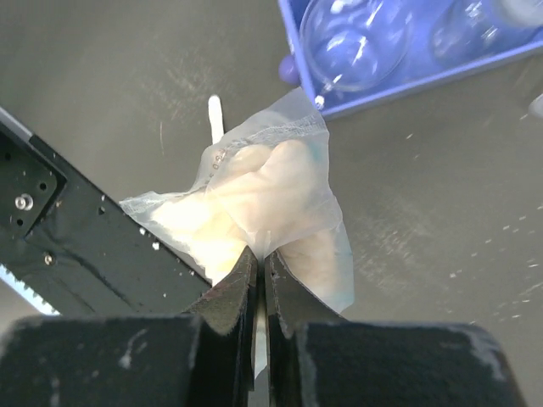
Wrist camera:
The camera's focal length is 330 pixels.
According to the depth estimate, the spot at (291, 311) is 7.8 centimetres from the camera.
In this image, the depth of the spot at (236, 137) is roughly 13.4 centimetres.
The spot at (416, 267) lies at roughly 25.7 centimetres from the camera.
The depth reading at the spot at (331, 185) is 25.8 centimetres.
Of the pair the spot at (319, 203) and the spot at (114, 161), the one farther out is the spot at (114, 161).
